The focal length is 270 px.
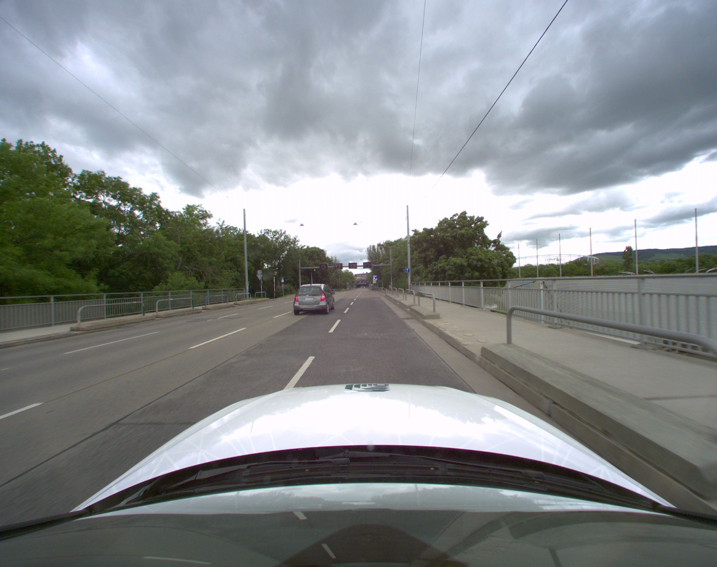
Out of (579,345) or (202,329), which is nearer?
(579,345)

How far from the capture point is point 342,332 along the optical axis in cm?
839

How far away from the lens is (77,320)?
12613 millimetres

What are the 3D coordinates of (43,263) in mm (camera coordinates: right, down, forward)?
(-18999, -1085, 15936)

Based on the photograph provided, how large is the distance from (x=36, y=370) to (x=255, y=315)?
909cm

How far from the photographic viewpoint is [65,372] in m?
5.02

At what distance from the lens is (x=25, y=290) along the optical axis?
1192cm

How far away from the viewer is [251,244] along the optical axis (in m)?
54.4

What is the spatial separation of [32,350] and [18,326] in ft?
17.1

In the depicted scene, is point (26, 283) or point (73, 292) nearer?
point (26, 283)

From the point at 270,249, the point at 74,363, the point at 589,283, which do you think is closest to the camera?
the point at 74,363

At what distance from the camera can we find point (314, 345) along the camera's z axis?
21.8ft

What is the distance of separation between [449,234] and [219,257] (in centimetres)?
2609

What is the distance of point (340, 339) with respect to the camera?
284 inches

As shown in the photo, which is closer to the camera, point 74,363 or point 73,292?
point 74,363

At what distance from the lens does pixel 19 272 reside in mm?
11223

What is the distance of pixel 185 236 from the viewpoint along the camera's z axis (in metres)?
26.7

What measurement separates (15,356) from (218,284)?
2389 centimetres

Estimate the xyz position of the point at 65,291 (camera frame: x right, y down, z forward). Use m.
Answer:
(-14.88, 0.48, 13.41)

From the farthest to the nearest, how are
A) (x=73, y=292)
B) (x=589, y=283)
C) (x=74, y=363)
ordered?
1. (x=589, y=283)
2. (x=73, y=292)
3. (x=74, y=363)

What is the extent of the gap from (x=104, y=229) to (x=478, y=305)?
2032cm

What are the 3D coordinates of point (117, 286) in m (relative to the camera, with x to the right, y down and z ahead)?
(-22.93, 0.44, 24.96)

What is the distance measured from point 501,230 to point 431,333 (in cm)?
1909
